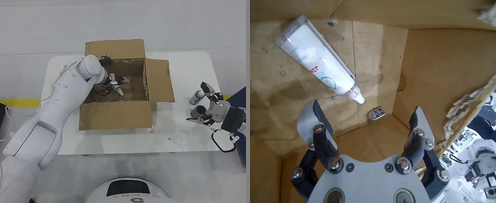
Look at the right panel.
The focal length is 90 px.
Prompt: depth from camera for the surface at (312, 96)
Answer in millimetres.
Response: approx. 149mm

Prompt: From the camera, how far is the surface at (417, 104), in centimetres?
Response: approx. 20.3cm

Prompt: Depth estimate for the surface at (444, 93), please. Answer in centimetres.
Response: approx. 15.2cm

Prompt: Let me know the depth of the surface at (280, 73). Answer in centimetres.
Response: approx. 11.3cm

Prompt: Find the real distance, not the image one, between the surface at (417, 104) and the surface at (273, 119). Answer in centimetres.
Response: approx. 26.6cm

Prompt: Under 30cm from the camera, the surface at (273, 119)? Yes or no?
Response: yes

